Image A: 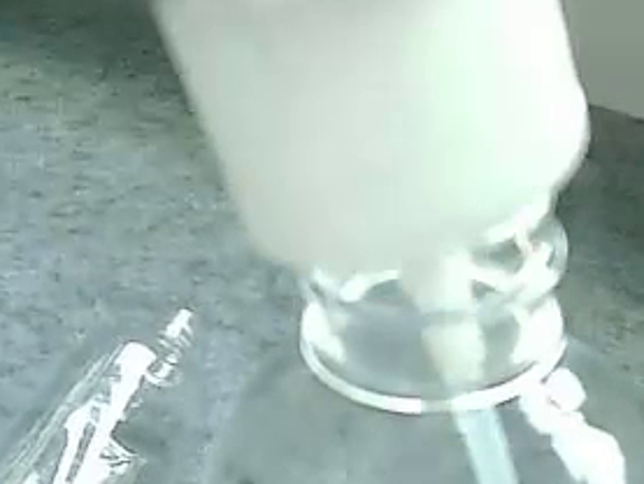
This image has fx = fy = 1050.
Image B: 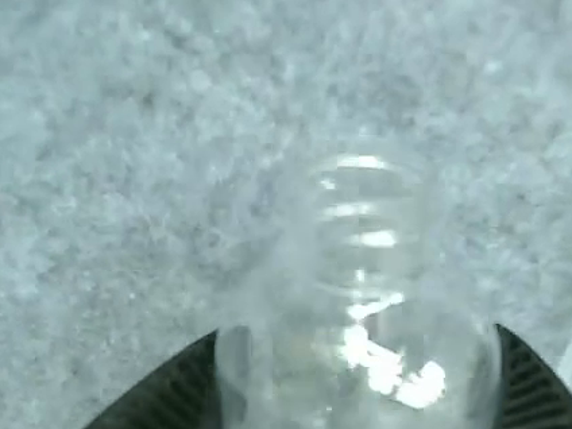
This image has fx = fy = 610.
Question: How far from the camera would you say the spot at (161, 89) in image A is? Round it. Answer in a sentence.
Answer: Relative to the camera, the spot at (161, 89) in image A sits at a depth of 47 centimeters.

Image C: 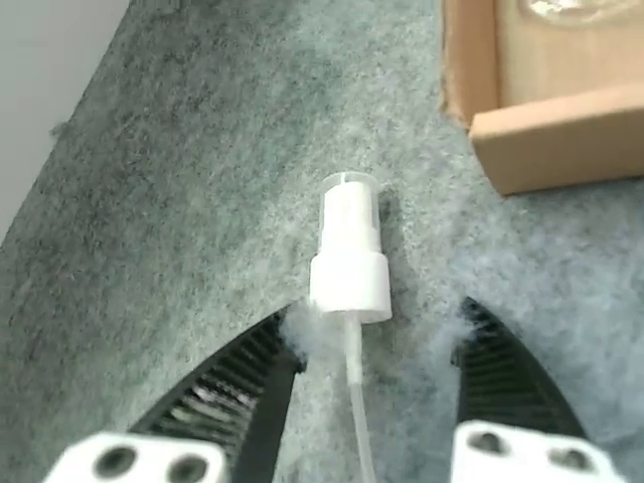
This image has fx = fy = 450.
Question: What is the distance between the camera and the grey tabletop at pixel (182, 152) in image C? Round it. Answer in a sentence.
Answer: Looking through the camera, the grey tabletop at pixel (182, 152) in image C is about 17 centimeters away.

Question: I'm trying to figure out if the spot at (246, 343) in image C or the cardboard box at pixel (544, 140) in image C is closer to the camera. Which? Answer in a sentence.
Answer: Between the spot at (246, 343) in image C and the cardboard box at pixel (544, 140) in image C, the one that comes first in depth is the cardboard box at pixel (544, 140) in image C.

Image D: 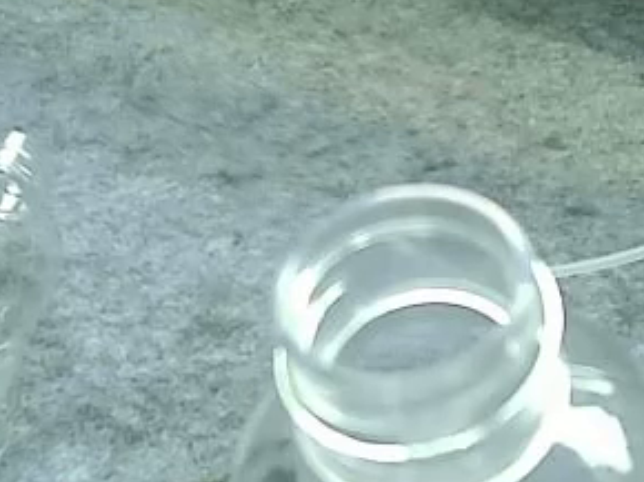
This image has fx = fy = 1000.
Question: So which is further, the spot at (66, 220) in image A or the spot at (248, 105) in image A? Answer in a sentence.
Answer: For the spot at (66, 220) in image A versus the spot at (248, 105) in image A, the deeper object is the spot at (66, 220) in image A.

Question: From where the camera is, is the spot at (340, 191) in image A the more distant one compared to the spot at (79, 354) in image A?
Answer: nope

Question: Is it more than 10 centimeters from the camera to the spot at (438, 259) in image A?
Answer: nope

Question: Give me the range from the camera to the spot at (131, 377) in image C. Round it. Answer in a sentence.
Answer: The distance from the camera to the spot at (131, 377) in image C is 16 centimeters.

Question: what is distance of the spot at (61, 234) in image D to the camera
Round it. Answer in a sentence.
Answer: The spot at (61, 234) in image D sits 27 centimeters from the camera.

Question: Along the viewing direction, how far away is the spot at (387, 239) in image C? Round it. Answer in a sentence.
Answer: The spot at (387, 239) in image C appears at a camera distance of 13 centimeters.

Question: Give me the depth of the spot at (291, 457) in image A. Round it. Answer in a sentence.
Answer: Relative to the camera, the spot at (291, 457) in image A sits at a depth of 9 centimeters.

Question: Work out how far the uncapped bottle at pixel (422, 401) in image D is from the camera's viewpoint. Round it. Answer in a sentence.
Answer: The range from the camera to the uncapped bottle at pixel (422, 401) in image D is 8 centimeters.

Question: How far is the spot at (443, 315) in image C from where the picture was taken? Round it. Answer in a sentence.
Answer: The spot at (443, 315) in image C appears at a camera distance of 11 centimeters.

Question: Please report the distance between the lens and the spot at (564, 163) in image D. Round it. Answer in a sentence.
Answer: From the look of it, the spot at (564, 163) in image D is 27 centimeters from the camera.

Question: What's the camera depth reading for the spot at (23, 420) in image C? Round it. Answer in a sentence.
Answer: The range from the camera to the spot at (23, 420) in image C is 19 centimeters.

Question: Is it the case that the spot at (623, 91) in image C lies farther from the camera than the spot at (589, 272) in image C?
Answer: nope

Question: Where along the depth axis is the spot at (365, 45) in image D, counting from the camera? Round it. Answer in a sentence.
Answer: The spot at (365, 45) in image D has a depth from the camera of 32 centimeters.

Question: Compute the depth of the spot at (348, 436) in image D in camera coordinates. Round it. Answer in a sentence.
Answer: From the look of it, the spot at (348, 436) in image D is 9 centimeters from the camera.

